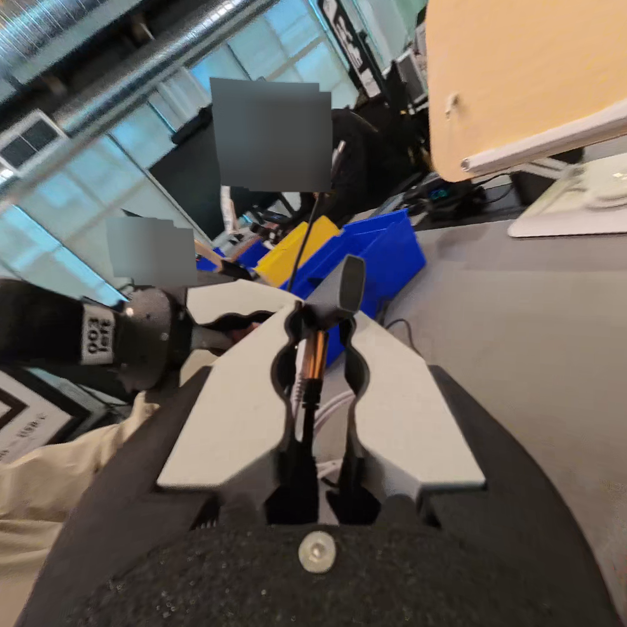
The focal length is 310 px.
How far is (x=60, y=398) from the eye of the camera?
2.134 feet

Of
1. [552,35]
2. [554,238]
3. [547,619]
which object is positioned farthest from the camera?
[554,238]

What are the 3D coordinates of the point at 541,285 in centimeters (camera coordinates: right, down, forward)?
(25.7, -3.0, 34.6)

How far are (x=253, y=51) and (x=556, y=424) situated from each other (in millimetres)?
6436

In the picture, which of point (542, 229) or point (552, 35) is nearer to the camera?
point (552, 35)

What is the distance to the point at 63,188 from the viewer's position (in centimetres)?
453.3

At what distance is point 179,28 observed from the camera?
13.369 feet

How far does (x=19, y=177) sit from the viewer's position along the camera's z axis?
3.659 m

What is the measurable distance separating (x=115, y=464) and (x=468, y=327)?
1.245 ft

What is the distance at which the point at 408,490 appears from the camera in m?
0.060

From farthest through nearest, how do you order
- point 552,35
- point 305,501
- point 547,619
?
point 552,35
point 305,501
point 547,619

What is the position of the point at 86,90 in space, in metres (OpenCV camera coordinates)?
(-2.552, -2.500, 3.845)

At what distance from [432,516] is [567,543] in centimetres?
2.2

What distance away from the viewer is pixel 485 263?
0.444m

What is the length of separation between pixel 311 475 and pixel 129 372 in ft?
0.527

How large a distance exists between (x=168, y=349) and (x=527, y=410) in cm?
28.4

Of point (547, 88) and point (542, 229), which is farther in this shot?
point (542, 229)

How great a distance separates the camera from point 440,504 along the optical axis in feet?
0.184

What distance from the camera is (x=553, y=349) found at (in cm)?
27.6

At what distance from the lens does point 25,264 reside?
14.657 feet

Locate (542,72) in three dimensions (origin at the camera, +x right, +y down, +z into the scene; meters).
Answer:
(0.222, -0.231, 0.314)

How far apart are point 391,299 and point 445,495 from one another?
49.4 centimetres

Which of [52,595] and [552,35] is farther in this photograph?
[552,35]
